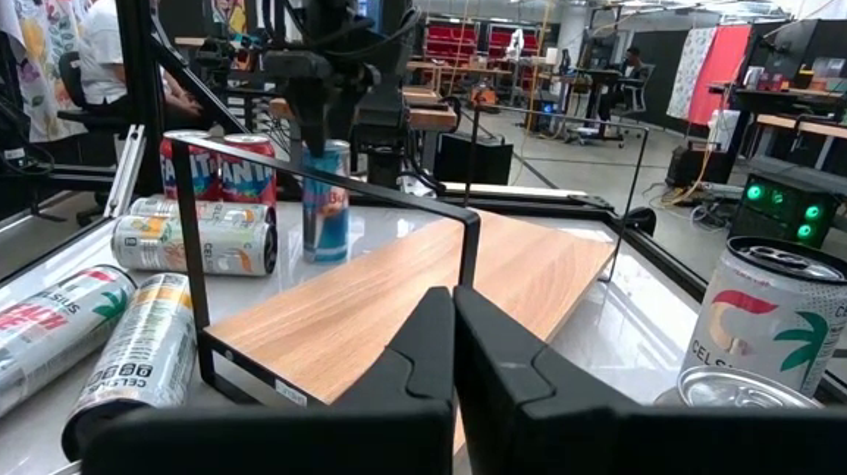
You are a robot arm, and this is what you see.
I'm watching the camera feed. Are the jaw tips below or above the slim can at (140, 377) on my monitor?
The jaw tips appear above the slim can at (140, 377) in the photo.

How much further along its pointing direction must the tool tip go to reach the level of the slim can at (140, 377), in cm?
Close to 12.8 cm.

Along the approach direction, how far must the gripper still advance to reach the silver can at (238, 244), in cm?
35.5 cm.

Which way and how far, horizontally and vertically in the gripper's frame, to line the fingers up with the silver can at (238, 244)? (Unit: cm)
Shift 18.0 cm to the left and 12.0 cm down.

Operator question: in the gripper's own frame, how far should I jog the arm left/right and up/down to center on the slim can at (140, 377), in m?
The in-plane displacement from the gripper axis to the slim can at (140, 377) amounts to 0.162 m to the left and 0.114 m down.

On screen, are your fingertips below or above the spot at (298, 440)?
The fingertips appear above the spot at (298, 440) in the picture.

